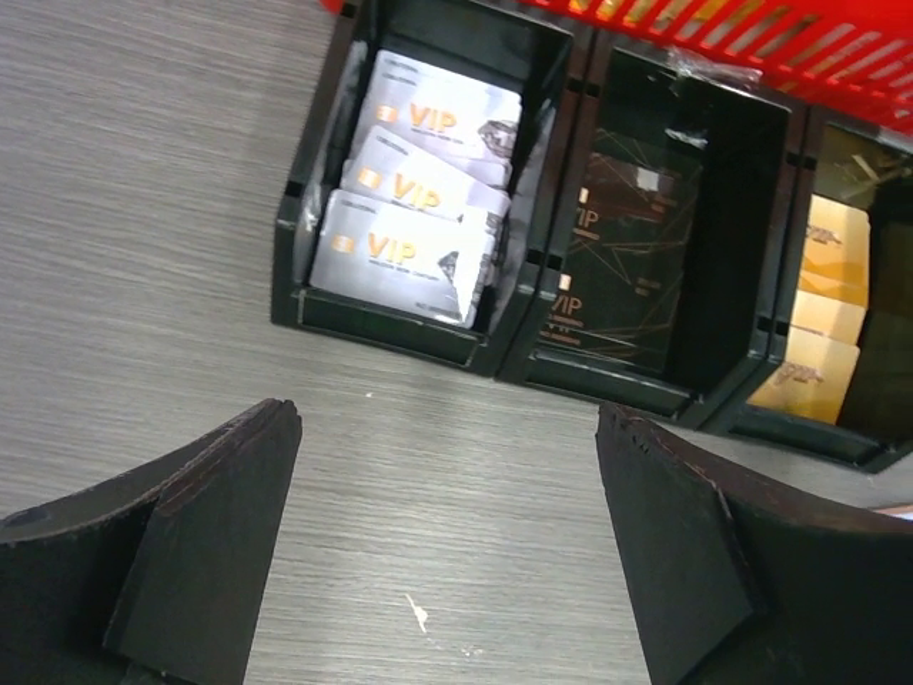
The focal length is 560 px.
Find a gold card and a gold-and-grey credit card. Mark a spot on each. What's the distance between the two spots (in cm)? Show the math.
Gold card: pixel (809, 386), depth: about 34.8 cm
Gold-and-grey credit card: pixel (454, 114), depth: about 31.7 cm
Offset in the image plane: about 27.2 cm
Depth offset = 34.8 - 31.7 = 3.1 cm
Total distance = sqrt(offset in the image plane^2 + depth offset^2) = sqrt(27.2^2 + 3.1^2) = 27.4 cm
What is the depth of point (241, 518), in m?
0.11
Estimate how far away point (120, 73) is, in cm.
31.0
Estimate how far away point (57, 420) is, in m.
0.29
